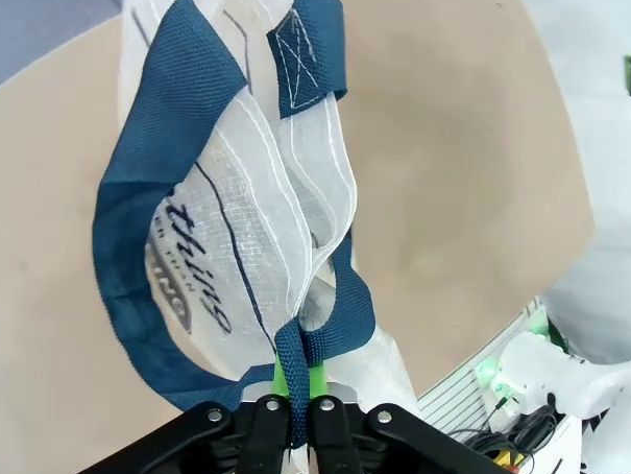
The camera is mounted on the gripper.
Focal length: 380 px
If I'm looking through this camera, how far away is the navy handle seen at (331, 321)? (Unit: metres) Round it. 0.13 m from the camera.
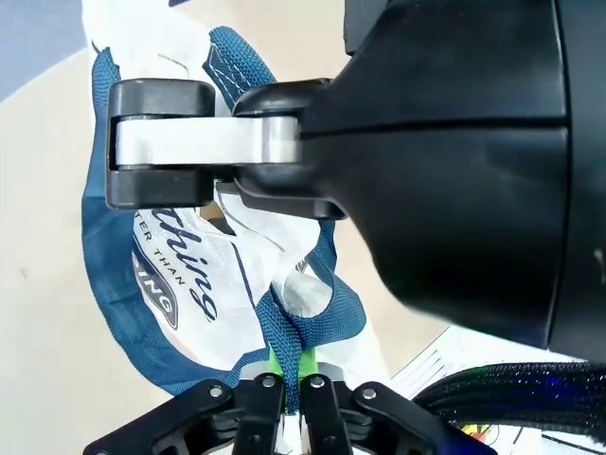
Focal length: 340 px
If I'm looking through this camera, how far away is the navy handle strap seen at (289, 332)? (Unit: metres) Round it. 0.12 m from the camera.
